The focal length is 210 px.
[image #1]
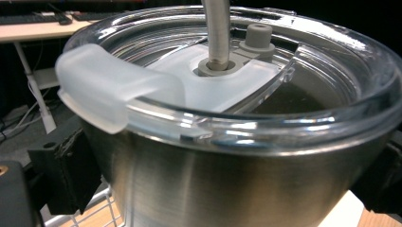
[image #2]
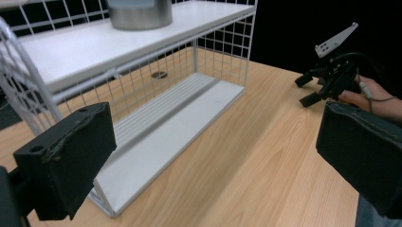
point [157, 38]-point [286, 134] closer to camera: Point [157, 38]
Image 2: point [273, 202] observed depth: 0.29 m
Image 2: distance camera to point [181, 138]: 0.38 m
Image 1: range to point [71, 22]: 1.37 m
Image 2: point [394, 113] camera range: 0.40 m
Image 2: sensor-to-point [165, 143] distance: 0.37 m
